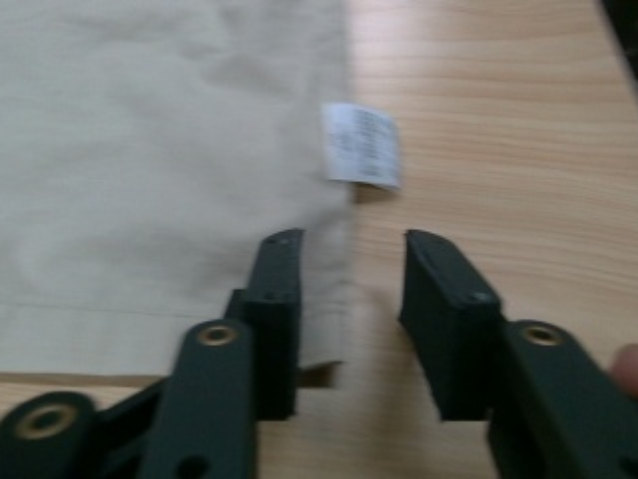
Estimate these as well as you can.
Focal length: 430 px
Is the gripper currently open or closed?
Open
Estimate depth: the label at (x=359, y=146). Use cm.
Approx. 14.1 cm
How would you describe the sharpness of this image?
Somewhat blurry
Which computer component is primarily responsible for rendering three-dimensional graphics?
The graphics processing unit (GPU)
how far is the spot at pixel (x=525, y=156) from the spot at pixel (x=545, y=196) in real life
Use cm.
Approx. 1.7 cm
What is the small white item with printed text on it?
A fabric label
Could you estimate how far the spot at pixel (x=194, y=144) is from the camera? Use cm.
Approx. 14.3 cm
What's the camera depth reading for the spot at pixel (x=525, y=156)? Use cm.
Approx. 15.0 cm
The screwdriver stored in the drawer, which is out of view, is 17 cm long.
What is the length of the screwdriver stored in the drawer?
The screwdriver stored in the drawer is 17 cm long.
